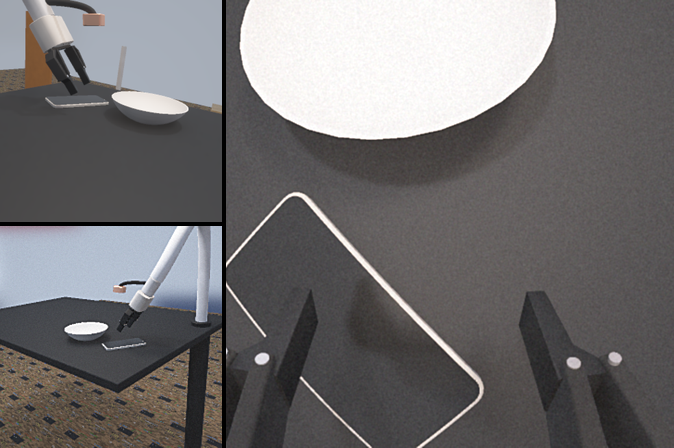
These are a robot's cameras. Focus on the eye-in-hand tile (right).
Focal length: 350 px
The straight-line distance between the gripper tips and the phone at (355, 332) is 6 cm.
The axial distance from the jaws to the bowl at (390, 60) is 12 cm.
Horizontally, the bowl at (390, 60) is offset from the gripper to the left.
